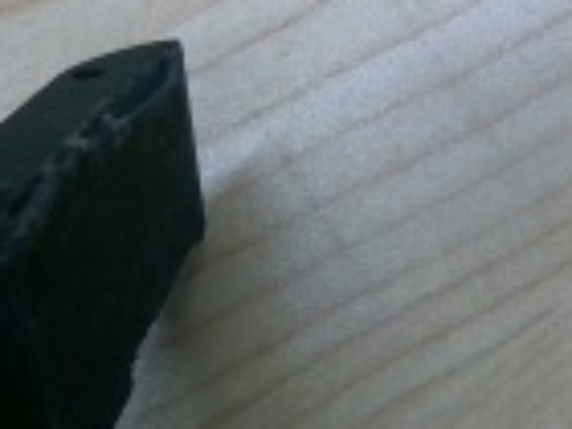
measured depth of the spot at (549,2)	107 mm
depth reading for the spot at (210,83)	112 mm
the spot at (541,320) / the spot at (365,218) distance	23 mm
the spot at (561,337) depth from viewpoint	93 mm
